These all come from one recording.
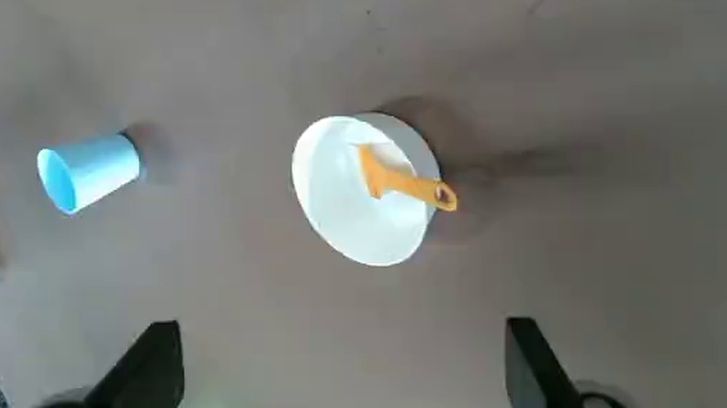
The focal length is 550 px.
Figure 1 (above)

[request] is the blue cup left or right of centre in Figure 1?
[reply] left
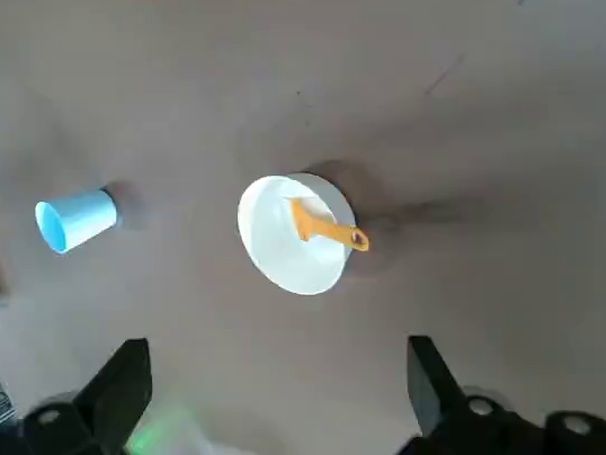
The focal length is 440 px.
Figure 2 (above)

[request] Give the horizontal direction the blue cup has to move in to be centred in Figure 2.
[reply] right
